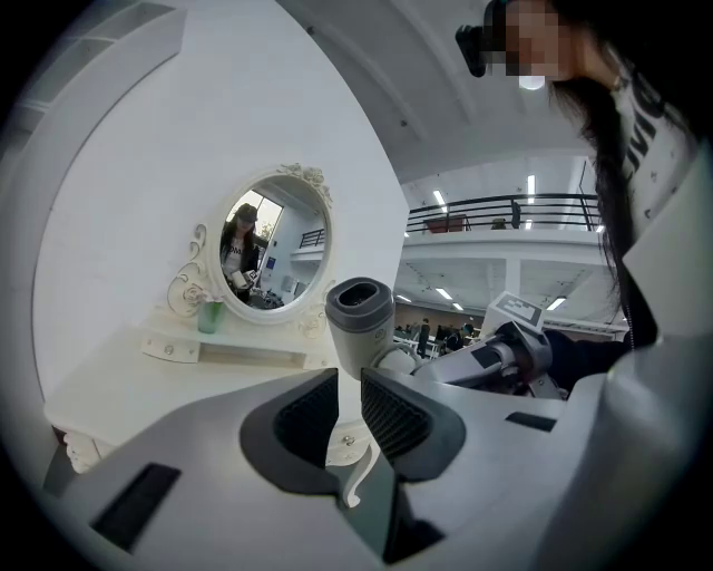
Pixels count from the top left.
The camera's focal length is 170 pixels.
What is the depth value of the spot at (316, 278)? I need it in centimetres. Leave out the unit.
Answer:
72.8
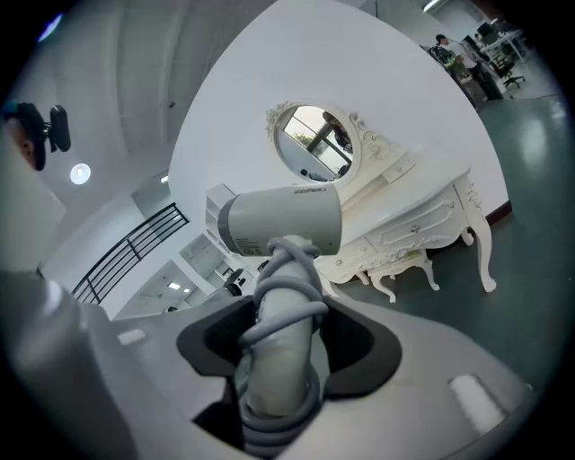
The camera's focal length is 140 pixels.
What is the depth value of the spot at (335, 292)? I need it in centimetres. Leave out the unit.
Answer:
83.3
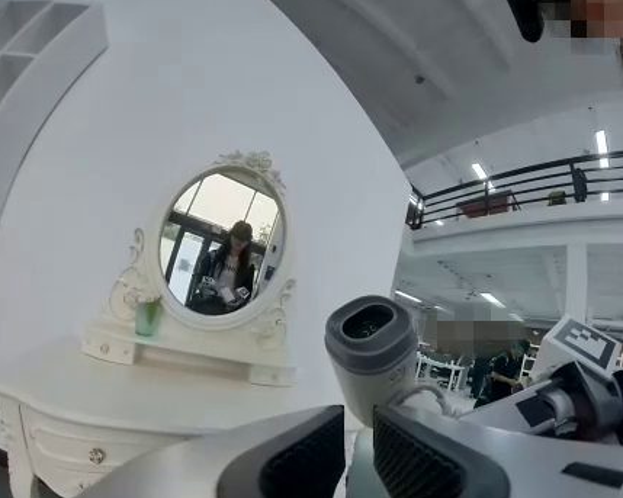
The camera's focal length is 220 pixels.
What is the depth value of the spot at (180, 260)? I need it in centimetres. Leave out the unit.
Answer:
73.7
